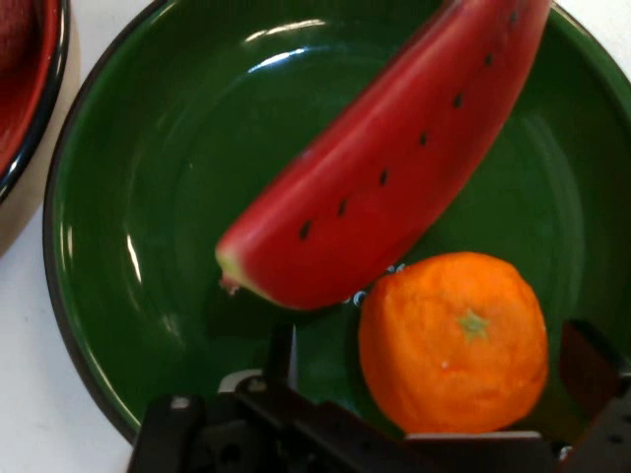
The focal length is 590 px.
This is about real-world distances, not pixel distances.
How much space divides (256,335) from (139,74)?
111 millimetres

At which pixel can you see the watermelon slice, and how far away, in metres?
(390, 172), 0.183 metres

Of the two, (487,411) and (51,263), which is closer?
(487,411)

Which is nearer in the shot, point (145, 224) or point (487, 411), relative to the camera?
point (487, 411)

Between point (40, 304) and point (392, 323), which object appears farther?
point (40, 304)

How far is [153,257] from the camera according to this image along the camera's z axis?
0.23 meters

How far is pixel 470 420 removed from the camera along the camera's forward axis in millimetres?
178

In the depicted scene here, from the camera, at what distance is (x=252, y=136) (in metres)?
0.25

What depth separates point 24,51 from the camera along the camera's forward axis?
236 mm

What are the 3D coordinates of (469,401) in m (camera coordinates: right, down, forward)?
(0.045, 0.049, 0.177)

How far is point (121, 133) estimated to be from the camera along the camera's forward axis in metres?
0.23

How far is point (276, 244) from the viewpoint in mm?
160

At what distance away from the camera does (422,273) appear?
0.626 feet

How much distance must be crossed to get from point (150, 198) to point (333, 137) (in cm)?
10.3

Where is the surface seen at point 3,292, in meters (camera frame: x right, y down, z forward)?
(-0.121, 0.022, 0.233)

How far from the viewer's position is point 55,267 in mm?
204

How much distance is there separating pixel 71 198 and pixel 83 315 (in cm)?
4.3

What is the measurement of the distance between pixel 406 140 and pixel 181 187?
10.3 cm
